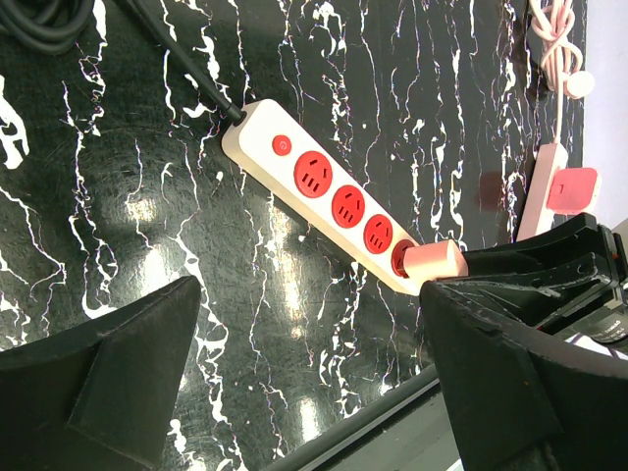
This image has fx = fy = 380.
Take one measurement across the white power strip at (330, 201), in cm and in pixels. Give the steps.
Real size ≈ 5.1 cm
Edge pixels: (313, 223), (350, 176)
Apparent size = sqrt((350 - 313)^2 + (223 - 176)^2) = 60 px
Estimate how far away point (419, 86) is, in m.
0.41
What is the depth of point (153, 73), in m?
0.25
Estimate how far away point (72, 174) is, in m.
0.23
